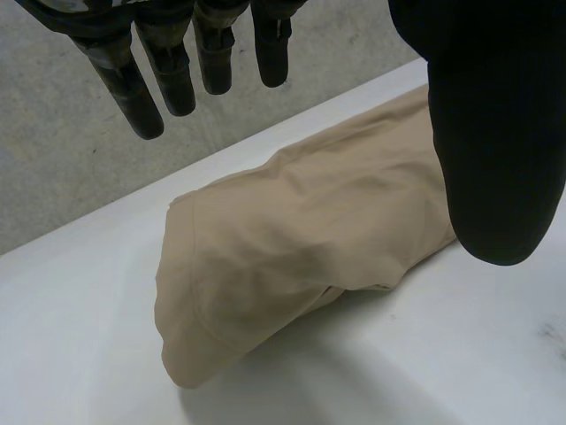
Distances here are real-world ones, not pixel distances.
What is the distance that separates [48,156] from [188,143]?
0.816 ft

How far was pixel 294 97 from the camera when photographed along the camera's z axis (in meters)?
0.794

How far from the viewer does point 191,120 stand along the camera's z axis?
2.312ft

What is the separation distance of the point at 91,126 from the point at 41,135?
0.266 ft

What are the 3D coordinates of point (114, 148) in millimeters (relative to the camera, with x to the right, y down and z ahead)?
(-320, -127, 654)

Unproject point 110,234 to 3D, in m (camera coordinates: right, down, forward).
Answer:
(-0.272, 0.029, 0.544)

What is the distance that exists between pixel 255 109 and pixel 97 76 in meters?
0.306

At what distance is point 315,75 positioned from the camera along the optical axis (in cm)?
80.1

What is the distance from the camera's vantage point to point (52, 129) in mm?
601

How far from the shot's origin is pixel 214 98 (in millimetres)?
710

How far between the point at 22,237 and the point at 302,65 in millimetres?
660

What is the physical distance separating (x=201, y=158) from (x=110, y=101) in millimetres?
196

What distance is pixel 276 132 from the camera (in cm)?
74.7

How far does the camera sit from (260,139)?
0.737 meters

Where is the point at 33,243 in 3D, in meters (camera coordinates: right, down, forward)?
(-0.448, 0.049, 0.615)

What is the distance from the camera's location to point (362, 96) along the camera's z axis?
2.609 ft

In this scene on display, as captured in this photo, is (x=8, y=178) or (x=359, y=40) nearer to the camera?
(x=8, y=178)

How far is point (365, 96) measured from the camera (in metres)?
0.788

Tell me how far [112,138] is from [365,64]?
609 millimetres

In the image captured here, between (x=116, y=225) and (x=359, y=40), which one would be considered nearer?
(x=116, y=225)
